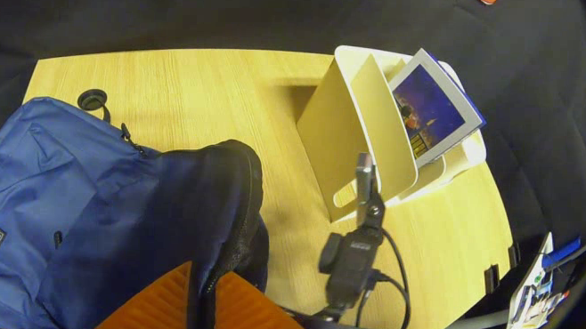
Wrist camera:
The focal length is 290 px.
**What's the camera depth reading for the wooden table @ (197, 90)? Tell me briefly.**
The camera is 19.7 in from the wooden table @ (197, 90).

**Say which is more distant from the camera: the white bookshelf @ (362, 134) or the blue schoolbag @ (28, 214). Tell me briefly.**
I'd go with the white bookshelf.

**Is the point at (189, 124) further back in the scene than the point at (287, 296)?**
yes

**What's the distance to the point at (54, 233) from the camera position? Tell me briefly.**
Around 8.3 in.

